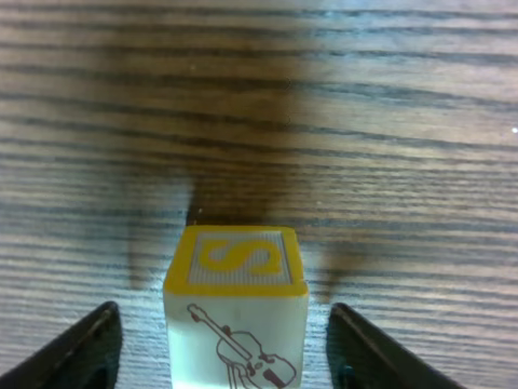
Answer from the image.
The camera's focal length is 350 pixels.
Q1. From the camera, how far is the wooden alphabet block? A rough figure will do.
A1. Roughly 3 inches

